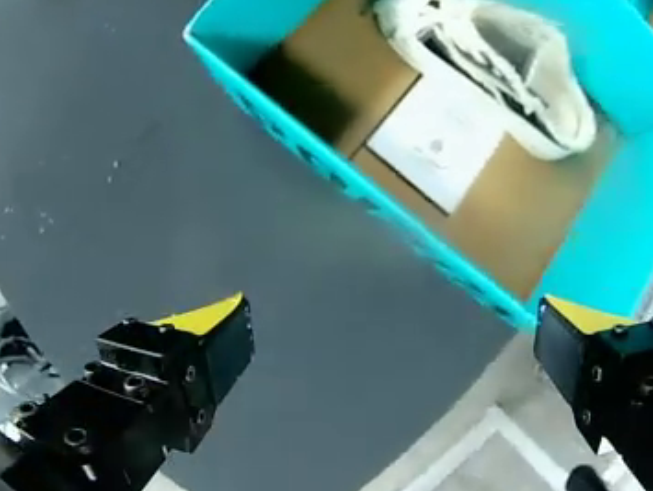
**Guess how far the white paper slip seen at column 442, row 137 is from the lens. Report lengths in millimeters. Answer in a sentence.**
Seen from the camera, the white paper slip seen at column 442, row 137 lies at a depth of 379 mm.

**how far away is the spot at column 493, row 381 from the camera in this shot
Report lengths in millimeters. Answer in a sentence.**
The z-distance from the camera to the spot at column 493, row 381 is 1153 mm.

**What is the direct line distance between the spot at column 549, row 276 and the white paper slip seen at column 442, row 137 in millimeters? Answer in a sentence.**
Going straight from the spot at column 549, row 276 to the white paper slip seen at column 442, row 137 covers 196 mm.

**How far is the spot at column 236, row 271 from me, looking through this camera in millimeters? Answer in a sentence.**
The depth of the spot at column 236, row 271 is 391 mm.

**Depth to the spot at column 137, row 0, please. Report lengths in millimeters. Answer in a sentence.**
In this image, the depth of the spot at column 137, row 0 is roughly 364 mm.

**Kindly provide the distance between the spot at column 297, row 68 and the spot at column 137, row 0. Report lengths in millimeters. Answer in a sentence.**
Measured point to point, the spot at column 297, row 68 and the spot at column 137, row 0 are 233 mm apart.

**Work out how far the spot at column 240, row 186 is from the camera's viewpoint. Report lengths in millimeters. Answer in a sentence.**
The distance from the camera to the spot at column 240, row 186 is 384 mm.

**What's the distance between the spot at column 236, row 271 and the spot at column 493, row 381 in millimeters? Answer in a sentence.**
The Euclidean distance from the spot at column 236, row 271 to the spot at column 493, row 381 measures 1076 mm.

